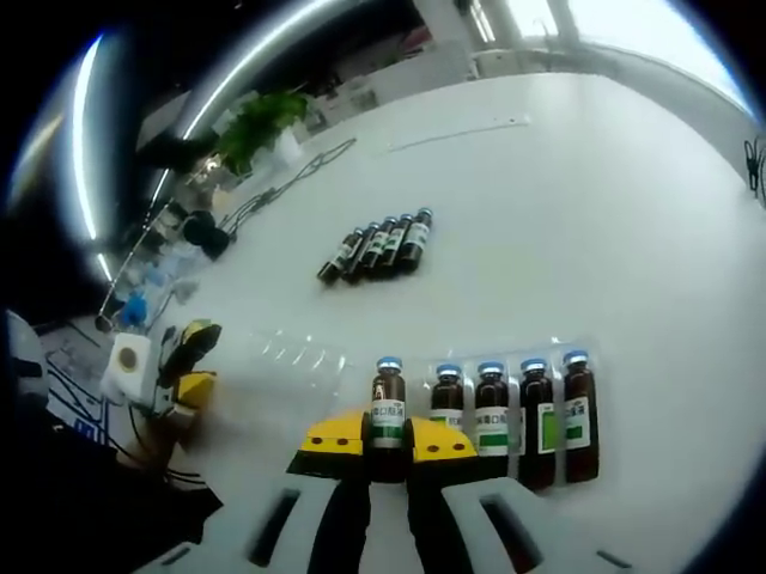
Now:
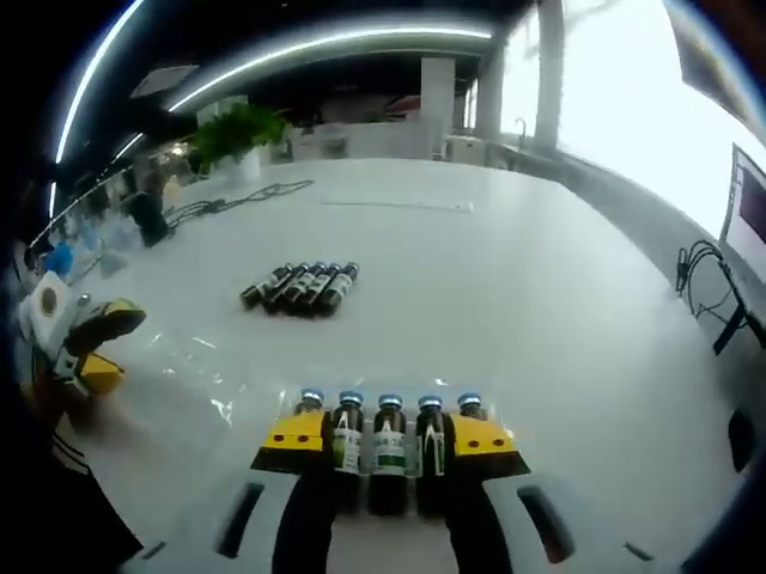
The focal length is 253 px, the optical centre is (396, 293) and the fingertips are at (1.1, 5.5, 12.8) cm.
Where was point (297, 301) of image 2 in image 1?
[376, 266]
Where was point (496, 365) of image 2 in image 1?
[596, 304]
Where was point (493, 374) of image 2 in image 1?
[597, 317]
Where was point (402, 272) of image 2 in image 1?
[477, 205]
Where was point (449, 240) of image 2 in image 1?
[514, 160]
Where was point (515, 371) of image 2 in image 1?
[616, 308]
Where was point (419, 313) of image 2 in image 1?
[507, 249]
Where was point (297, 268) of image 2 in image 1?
[367, 230]
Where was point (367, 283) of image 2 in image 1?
[444, 227]
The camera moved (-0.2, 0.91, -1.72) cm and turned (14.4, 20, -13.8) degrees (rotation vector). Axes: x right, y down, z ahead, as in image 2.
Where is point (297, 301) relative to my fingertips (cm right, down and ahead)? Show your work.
Same point in image 1: (376, 266)
Lens distortion: too large to triangulate
Depth by eye ~ 21.7 cm
Right of the camera ~ -9.0 cm
Down from the camera ~ 0.8 cm
From the fingertips = (right, down, depth) - fingertips = (-9.0, 0.8, 21.7) - (1.1, 5.5, 12.8) = (-10.1, -4.7, 8.9) cm
Would the fingertips close on that exact spot? no
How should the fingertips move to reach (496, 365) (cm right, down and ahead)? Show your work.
Same point in image 1: (596, 304)
Lens distortion: too large to triangulate
Depth by eye ~ 17.8 cm
Right of the camera ~ 7.6 cm
Down from the camera ~ 5.5 cm
From the fingertips = (right, down, depth) - fingertips = (7.6, 5.5, 17.8) - (1.1, 5.5, 12.8) = (6.5, 0.0, 5.0) cm
Would the fingertips close on that exact spot? no
